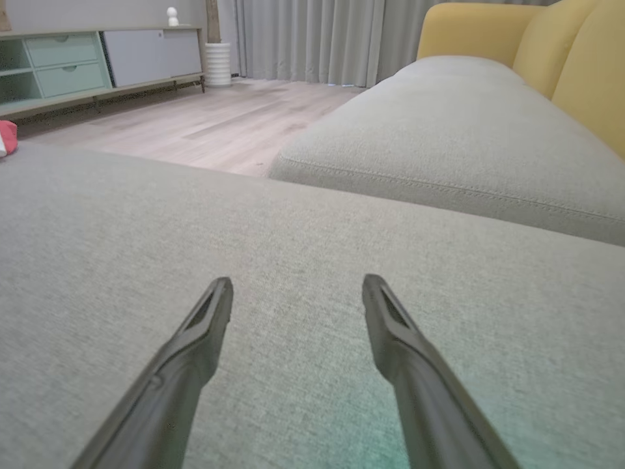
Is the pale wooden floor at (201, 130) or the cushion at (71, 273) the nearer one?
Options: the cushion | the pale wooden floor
the cushion

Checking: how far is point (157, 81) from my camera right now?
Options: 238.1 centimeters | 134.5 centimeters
238.1 centimeters

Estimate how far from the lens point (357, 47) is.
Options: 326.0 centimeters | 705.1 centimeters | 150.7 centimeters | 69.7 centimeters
326.0 centimeters

